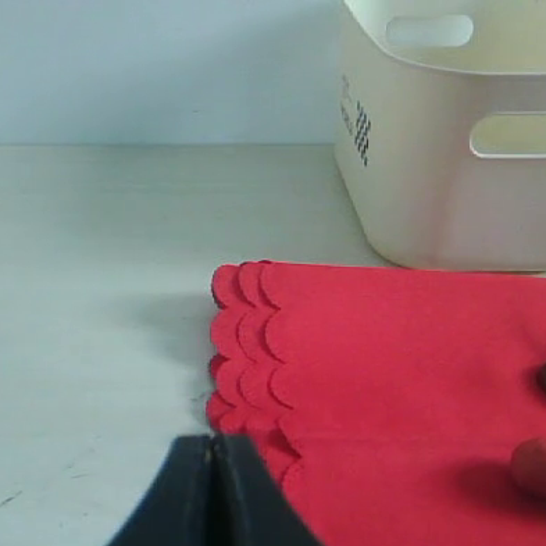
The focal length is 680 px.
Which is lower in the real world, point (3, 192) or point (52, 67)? Point (3, 192).
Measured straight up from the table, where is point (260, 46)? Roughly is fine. 4 inches.
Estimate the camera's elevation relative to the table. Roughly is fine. 10 inches.
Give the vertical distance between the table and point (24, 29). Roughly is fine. 4 inches.
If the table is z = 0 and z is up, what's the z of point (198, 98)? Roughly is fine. 2 inches.
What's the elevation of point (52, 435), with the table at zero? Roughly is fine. 0 inches.
